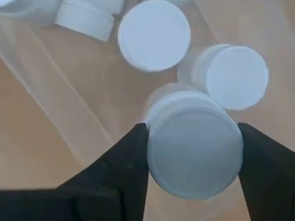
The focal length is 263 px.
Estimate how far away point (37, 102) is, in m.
0.21
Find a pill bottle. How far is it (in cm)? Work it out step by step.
Position in the image: (193, 149)
Edges: (192, 91), (197, 199)
Size in pixels = sqrt((197 - 192)^2 + (199 - 91)^2) = 108 px
True size ≈ 4.1 cm
Depth = focal length * true size / size in pixels = 263 * 4.1 / 108 = 10.0 cm
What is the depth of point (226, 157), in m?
0.09
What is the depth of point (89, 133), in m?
0.21
